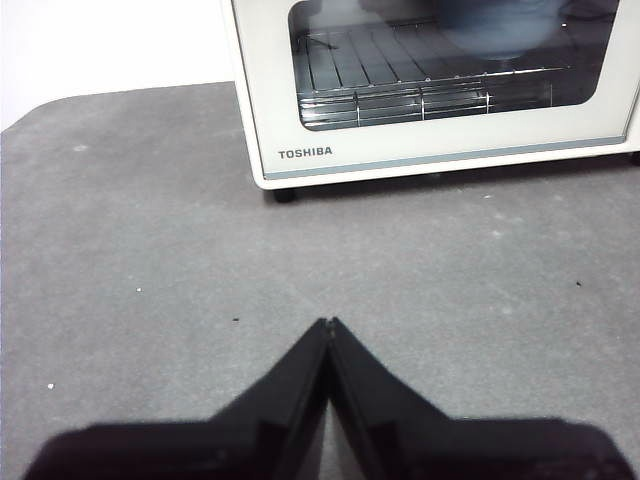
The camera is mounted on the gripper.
What vertical correction in the tool frame aligns the tool tip with the oven at (356, 89)? Reply in plain English.
The TCP, moving up or down in the tool frame to center on the oven at (356, 89), needs to go 59 millimetres up.
how far in front of the tool tip is the oven at (356, 89), along the approach
Reply in plain English.
To be level with the oven at (356, 89), the gripper must still advance 228 millimetres.
Side offset from my fingertips to the oven at (356, 89)? Reply in plain English.
Centering the tool tip on the oven at (356, 89) calls for a sideways translation of 21 millimetres to the right.
